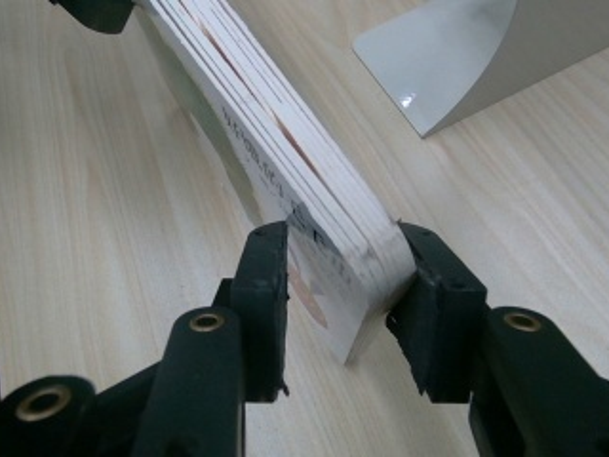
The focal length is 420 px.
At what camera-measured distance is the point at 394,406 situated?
17.8 cm

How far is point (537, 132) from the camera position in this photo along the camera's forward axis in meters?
0.221

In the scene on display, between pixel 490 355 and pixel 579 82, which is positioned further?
pixel 579 82

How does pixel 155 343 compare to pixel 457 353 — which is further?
pixel 155 343

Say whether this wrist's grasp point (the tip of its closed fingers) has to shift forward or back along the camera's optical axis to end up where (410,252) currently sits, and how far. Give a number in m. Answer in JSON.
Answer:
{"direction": "back", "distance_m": 0.026}

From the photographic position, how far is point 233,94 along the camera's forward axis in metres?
0.095

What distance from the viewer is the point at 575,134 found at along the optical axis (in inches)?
8.58

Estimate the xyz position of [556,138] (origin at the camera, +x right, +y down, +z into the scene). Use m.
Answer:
(0.133, -0.048, 0.218)

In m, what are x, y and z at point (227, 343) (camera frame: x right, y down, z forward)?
(-0.012, 0.018, 0.064)

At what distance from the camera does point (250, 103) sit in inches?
3.71

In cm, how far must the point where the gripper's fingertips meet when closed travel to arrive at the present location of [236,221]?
11.6

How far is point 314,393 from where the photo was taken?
0.183 m

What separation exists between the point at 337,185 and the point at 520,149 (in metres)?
0.171

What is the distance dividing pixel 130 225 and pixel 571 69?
262 millimetres

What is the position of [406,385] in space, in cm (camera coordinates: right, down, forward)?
(4.4, 6.9, 18.0)

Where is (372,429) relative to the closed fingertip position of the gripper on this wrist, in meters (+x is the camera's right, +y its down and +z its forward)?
(0.021, 0.079, 0.063)

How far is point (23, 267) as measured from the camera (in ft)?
0.733

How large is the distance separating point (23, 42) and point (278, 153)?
0.996ft

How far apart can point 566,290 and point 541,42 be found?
0.385 feet

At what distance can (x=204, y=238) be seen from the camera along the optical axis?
21.8 centimetres

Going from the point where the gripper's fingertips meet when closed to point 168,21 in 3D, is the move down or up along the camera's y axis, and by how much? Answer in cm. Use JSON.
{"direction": "up", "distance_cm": 5.7}

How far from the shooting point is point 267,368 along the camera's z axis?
7.7 centimetres

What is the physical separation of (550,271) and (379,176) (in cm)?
9.3

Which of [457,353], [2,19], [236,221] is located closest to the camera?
[457,353]

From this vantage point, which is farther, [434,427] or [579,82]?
[579,82]

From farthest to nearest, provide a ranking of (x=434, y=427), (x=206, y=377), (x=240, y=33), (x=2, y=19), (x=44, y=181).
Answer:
(x=2, y=19) → (x=44, y=181) → (x=434, y=427) → (x=240, y=33) → (x=206, y=377)

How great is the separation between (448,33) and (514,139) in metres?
0.083
